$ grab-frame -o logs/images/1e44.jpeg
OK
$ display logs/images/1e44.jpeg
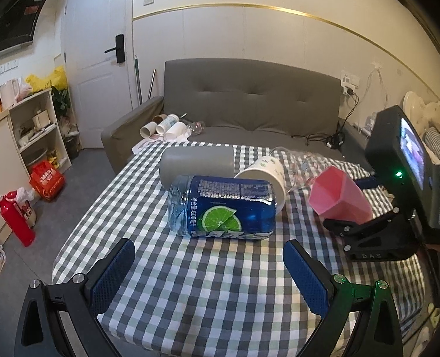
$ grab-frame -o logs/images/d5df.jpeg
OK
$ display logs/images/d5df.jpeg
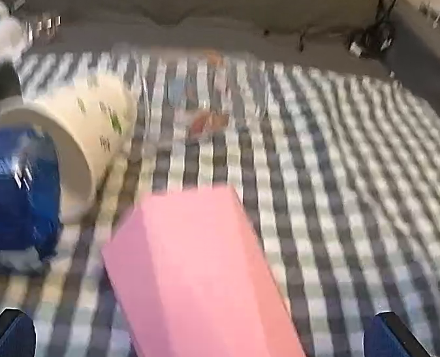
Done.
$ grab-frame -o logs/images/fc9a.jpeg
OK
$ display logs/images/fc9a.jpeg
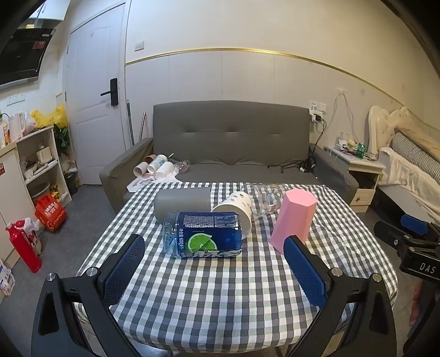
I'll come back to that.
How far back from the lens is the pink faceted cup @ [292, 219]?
Approximately 228 mm
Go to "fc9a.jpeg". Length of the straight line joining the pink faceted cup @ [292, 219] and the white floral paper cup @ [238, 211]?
Approximately 87 mm
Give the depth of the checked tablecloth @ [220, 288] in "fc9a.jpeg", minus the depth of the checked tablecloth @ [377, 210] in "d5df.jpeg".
-47 mm
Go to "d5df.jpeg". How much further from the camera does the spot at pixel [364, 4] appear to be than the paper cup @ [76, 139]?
Approximately 855 mm
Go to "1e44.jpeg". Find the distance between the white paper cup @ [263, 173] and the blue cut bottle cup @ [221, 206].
Approximately 69 mm
